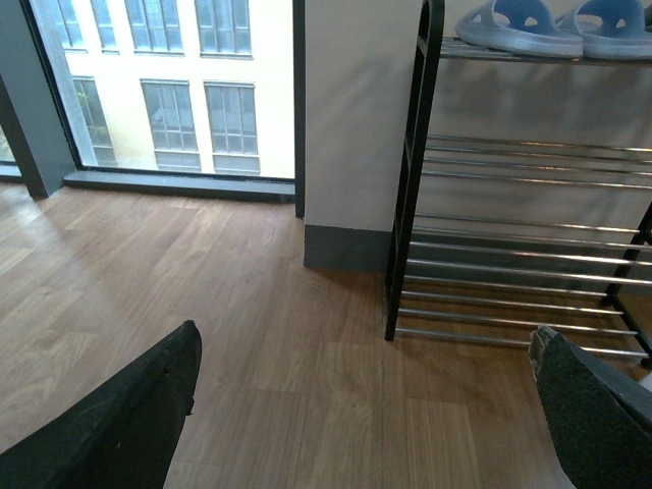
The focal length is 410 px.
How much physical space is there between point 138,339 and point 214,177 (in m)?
0.726

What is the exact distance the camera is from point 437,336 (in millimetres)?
782

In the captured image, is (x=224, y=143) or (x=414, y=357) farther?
(x=224, y=143)

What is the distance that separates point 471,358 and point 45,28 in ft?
4.691

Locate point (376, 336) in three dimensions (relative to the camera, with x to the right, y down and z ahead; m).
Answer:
(0.098, 0.166, 0.782)

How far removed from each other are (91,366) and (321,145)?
1.921ft

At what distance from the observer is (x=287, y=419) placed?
2.077ft

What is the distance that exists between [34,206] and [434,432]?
130.3 centimetres

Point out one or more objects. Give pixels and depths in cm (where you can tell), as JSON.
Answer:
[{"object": "rack", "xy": [509, 204]}, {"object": "slides", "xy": [530, 40], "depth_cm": 48.9}]

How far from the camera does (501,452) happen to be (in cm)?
59.3

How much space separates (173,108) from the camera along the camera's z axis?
1283 mm

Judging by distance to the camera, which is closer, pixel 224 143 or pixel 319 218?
pixel 319 218

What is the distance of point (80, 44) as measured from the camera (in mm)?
1216

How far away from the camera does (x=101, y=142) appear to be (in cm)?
137.3

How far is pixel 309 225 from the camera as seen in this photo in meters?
0.907

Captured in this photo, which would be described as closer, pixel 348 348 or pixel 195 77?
pixel 348 348

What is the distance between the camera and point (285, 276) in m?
0.947

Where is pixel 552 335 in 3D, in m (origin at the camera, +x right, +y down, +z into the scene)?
(0.050, 0.019, 0.089)
